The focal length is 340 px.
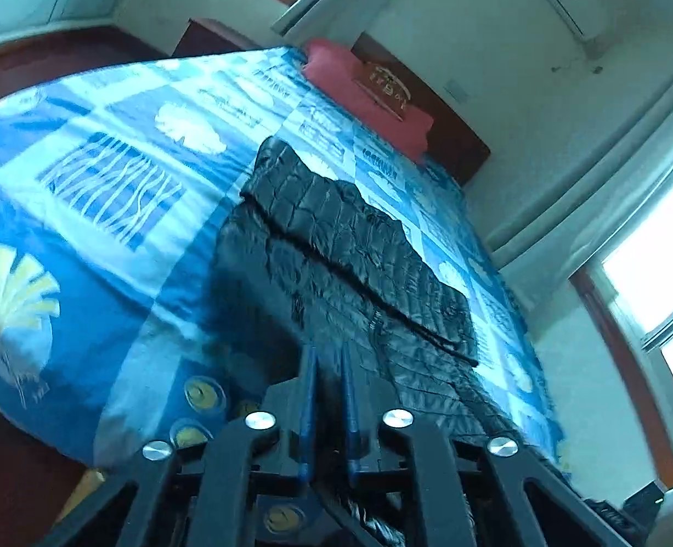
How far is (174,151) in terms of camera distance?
1.436ft

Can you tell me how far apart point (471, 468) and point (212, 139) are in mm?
591

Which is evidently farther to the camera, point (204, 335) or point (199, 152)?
point (199, 152)

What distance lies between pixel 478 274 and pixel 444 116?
47.09 inches

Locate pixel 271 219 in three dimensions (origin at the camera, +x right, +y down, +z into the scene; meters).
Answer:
(-0.085, -0.071, 0.434)

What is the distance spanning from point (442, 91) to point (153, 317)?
2073 millimetres

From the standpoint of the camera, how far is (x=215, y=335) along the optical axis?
0.305 meters

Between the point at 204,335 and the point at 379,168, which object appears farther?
the point at 379,168

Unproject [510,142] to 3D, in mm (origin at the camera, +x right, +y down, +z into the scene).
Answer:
(1106, -821, 1822)

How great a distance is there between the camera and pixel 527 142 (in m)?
1.657

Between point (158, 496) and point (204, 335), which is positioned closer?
point (158, 496)

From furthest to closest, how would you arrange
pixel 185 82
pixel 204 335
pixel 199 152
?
pixel 185 82
pixel 199 152
pixel 204 335

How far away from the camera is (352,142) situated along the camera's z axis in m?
1.127

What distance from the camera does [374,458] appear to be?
0.071m

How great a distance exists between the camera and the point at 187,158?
1.474ft

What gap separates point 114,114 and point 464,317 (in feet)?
2.449

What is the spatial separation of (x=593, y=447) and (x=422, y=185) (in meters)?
1.221

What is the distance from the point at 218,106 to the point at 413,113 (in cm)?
136.4

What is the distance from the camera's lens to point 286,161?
53.4 cm

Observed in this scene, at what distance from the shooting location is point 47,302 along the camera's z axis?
0.658 feet

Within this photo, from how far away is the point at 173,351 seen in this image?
26.7 centimetres

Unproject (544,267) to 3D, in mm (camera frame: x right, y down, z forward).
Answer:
(738, -19, 1038)

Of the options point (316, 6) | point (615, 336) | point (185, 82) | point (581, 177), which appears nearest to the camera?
point (185, 82)
